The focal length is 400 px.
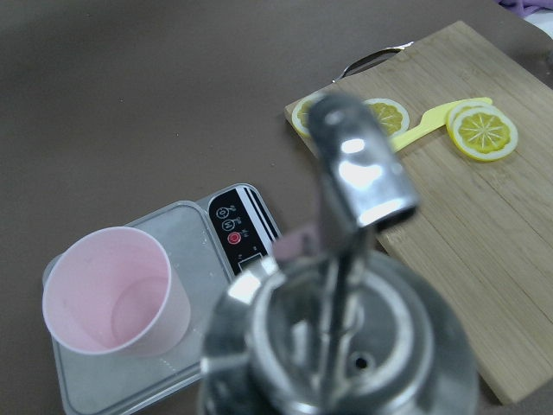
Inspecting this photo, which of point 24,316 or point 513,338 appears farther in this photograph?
point 24,316

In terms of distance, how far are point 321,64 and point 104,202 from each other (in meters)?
0.293

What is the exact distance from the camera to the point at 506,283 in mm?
312

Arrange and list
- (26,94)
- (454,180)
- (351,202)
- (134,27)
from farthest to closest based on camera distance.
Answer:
(134,27) → (26,94) → (454,180) → (351,202)

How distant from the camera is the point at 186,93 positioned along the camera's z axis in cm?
48.1

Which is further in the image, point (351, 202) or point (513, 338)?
point (513, 338)

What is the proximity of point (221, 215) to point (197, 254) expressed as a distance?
0.049 m

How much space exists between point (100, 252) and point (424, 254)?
248mm

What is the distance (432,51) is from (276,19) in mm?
209

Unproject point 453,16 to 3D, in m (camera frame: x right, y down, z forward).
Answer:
(0.216, -0.233, 0.491)

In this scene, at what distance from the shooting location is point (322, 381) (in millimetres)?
131

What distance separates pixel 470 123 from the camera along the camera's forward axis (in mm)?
377

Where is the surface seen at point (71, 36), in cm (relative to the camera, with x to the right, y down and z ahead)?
(-29.3, -24.1, 56.5)

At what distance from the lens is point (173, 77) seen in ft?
1.633

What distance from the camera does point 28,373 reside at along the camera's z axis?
33.7 centimetres

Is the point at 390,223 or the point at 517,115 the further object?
the point at 517,115

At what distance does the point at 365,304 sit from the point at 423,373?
2.9cm

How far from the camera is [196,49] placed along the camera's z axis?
1.702 ft

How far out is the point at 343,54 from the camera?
0.481 meters

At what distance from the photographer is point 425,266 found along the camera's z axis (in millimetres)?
327

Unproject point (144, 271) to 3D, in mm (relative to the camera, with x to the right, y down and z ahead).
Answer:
(-99, 49, 299)

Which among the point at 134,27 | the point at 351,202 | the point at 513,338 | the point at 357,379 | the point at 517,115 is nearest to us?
the point at 351,202

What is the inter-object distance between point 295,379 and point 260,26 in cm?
49.4
